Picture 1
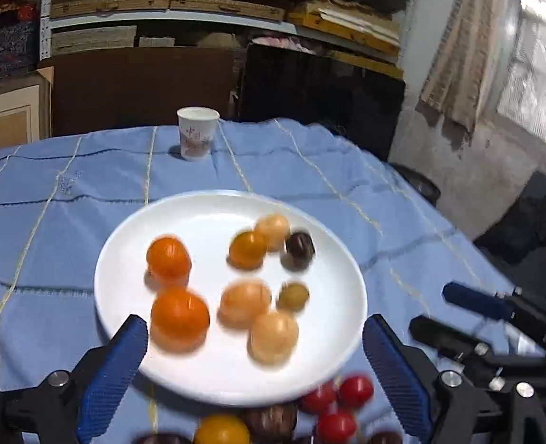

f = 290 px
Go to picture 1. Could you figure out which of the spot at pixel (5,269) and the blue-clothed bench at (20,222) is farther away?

It would be the blue-clothed bench at (20,222).

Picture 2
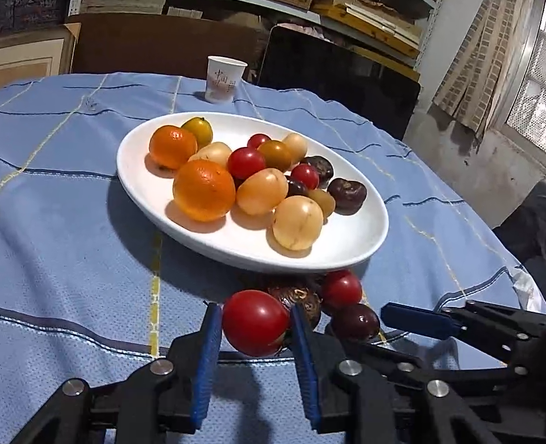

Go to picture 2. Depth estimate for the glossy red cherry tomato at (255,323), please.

Depth: 11.0 centimetres.

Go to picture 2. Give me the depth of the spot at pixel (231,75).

About 46.7 centimetres.

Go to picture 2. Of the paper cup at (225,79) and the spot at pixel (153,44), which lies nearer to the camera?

Pretty sure it's the paper cup at (225,79).

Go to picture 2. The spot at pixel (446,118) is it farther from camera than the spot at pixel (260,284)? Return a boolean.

true

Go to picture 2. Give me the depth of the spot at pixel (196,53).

Approximately 113.2 centimetres.

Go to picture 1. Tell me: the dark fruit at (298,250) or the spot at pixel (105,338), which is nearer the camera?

Closer: the spot at pixel (105,338)

